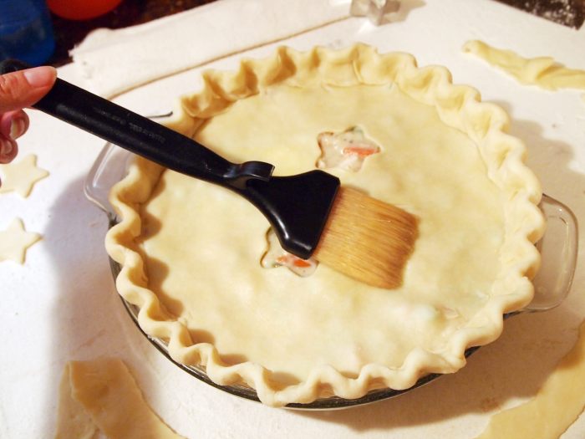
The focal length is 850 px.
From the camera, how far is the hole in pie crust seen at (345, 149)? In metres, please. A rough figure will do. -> 0.51
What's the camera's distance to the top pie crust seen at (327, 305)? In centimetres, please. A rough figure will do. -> 46
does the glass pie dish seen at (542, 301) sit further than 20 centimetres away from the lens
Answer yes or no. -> Yes
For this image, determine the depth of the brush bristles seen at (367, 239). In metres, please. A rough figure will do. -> 0.45
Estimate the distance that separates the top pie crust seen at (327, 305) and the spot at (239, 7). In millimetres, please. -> 286
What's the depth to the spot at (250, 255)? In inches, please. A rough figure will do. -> 19
